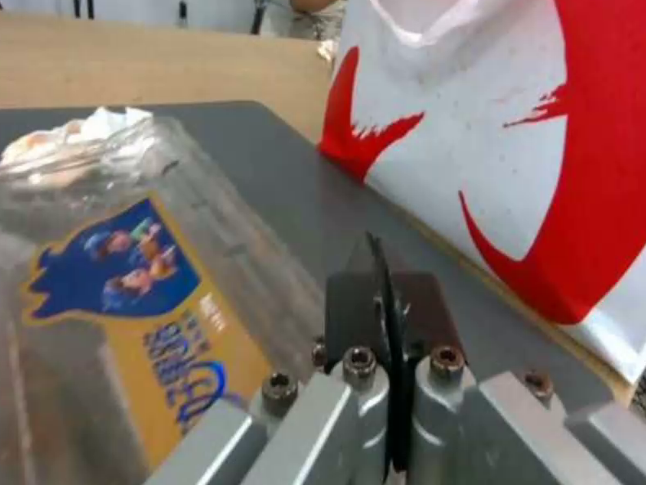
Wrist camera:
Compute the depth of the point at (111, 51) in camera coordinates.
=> About 48.4 cm from the camera.
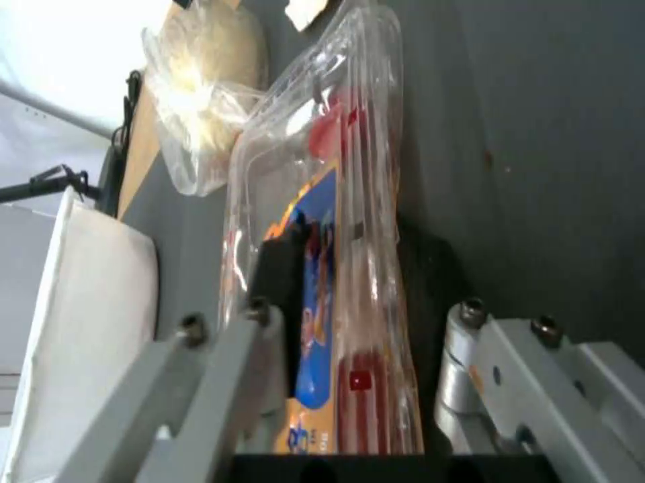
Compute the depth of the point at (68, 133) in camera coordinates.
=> About 80.0 cm from the camera.
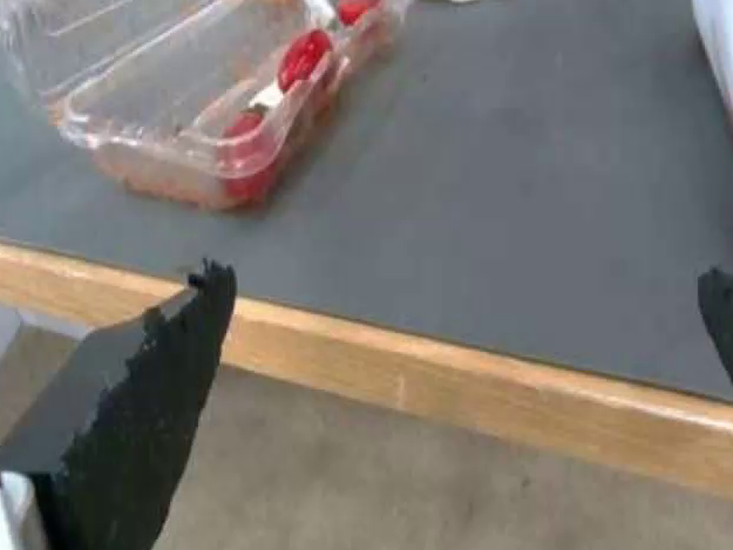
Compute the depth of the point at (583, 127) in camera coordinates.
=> About 29.6 cm from the camera.
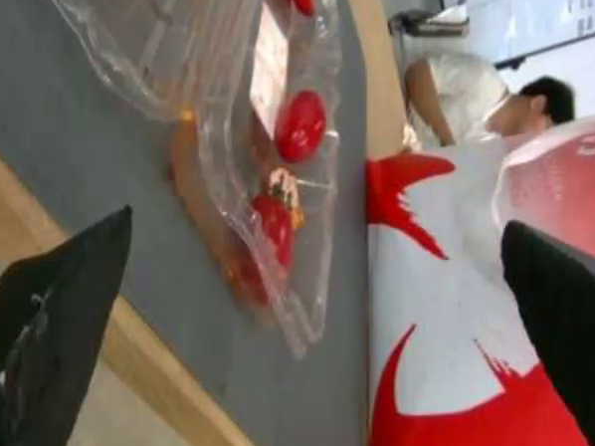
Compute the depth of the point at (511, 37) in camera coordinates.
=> About 319.9 cm from the camera.
